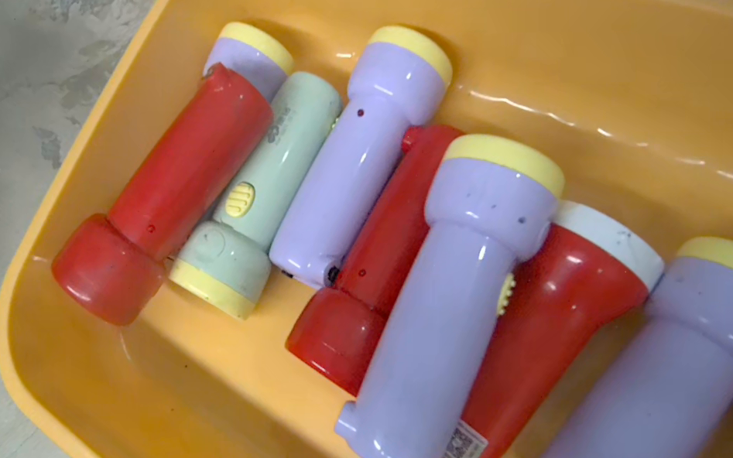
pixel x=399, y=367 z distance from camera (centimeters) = 20.1
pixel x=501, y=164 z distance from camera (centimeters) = 20.7
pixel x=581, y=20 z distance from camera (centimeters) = 23.5
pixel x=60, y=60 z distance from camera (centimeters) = 35.1
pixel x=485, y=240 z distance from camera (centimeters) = 20.7
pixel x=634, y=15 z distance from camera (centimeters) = 22.4
